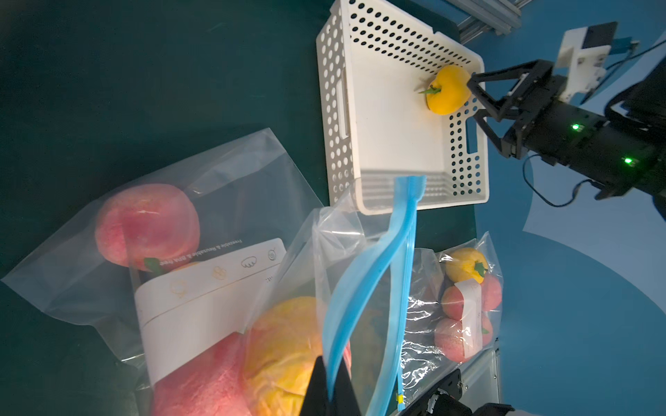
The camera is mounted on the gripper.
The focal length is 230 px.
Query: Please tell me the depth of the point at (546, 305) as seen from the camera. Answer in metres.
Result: 0.537 m, roughly.
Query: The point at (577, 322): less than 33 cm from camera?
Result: No
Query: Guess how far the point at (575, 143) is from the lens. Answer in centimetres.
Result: 26.5 cm or so.
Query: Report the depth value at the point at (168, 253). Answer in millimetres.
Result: It's 198 mm away.
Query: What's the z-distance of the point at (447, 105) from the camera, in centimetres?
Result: 43.4 cm from the camera.
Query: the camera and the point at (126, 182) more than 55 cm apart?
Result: No
